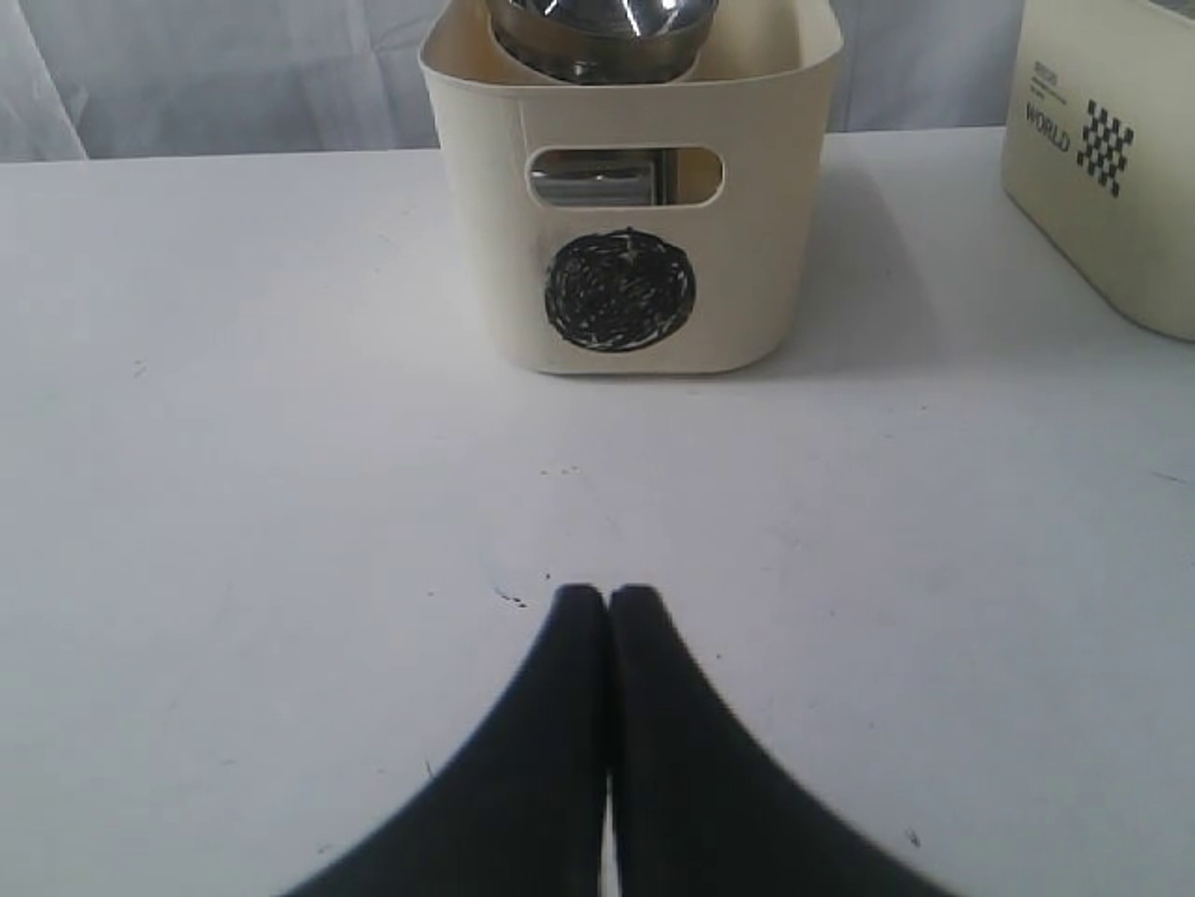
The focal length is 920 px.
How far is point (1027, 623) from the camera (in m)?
0.313
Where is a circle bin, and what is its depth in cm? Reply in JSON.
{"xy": [654, 279], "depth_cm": 40.2}
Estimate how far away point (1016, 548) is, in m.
0.342
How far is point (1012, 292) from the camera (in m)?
0.493
